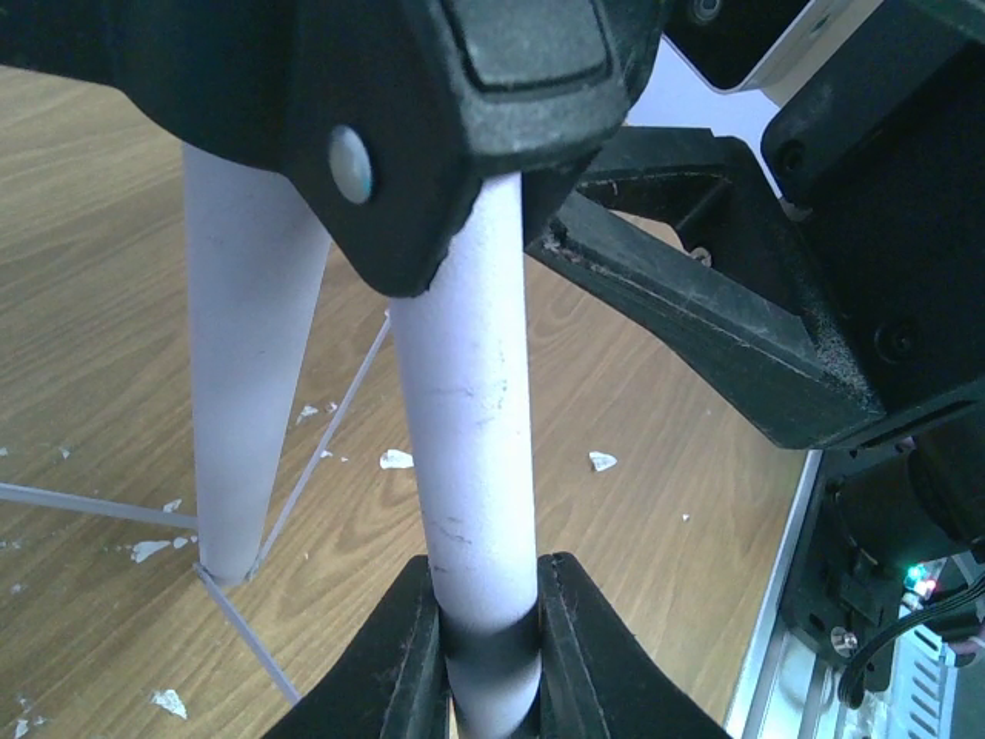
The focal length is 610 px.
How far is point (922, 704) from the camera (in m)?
0.348
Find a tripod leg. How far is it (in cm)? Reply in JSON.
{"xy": [459, 334], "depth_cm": 5.8}
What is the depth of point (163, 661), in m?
0.226
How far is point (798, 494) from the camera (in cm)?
39.9
